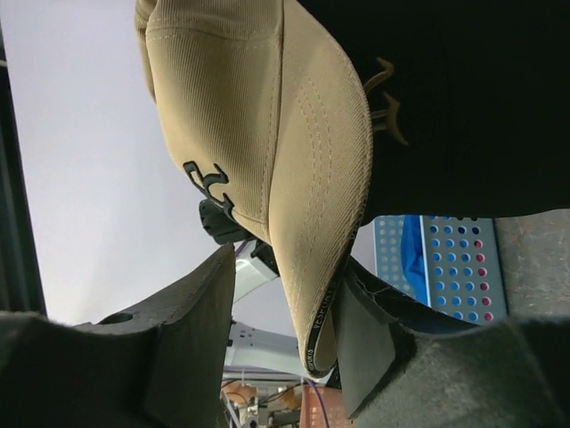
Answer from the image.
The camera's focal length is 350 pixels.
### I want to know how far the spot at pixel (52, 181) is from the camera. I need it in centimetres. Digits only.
87.7

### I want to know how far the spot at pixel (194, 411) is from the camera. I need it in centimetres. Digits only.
8.6

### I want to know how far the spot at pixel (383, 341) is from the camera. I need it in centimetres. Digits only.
6.9

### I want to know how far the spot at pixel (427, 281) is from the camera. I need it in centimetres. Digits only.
35.2

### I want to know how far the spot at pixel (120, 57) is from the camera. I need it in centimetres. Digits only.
81.4

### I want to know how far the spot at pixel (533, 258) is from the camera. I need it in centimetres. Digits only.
31.6

